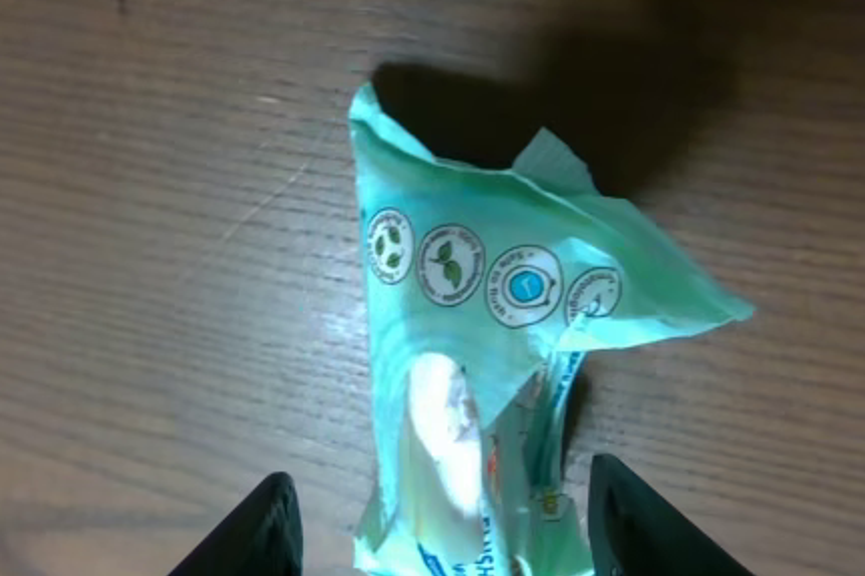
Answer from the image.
tool-frame planar fingertip move to the mint-green packet at x=526, y=275 (inches; use signs: + is right and down): [1, -1]
the mint-green packet at x=526, y=275 forward offset from fingertips along the tool axis (inches): 1
